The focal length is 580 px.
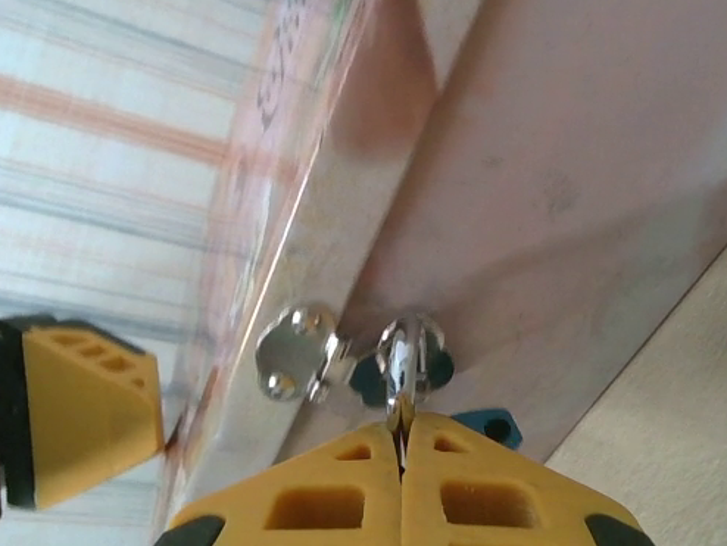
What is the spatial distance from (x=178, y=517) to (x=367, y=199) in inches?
1.93

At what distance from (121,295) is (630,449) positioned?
2.193 ft

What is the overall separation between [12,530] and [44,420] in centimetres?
60.1

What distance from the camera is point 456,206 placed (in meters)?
0.095

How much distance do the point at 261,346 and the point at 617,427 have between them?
8.2cm

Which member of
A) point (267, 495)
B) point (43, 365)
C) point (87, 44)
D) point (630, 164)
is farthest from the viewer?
point (87, 44)

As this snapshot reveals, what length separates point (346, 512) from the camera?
75 millimetres

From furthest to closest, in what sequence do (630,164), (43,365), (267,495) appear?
(43,365), (630,164), (267,495)

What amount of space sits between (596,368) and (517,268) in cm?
3.8

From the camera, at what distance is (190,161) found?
0.720m

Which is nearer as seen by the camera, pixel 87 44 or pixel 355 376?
pixel 355 376

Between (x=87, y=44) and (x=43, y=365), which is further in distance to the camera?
(x=87, y=44)

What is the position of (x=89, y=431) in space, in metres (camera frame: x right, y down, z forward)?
(-0.084, 0.049, 0.187)

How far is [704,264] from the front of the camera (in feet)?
0.355

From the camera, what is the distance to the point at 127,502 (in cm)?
71.0

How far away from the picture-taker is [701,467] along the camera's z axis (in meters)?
0.108

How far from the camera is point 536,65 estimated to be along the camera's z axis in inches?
3.16

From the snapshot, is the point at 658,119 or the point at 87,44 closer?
the point at 658,119

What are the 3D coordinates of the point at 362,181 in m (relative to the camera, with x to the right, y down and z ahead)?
(0.000, -0.014, 0.087)

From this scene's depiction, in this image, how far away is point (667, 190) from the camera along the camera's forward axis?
98 mm

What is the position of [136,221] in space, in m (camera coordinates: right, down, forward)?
(-0.269, -0.062, 0.702)

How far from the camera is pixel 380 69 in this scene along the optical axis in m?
0.078

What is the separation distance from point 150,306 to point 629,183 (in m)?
0.684
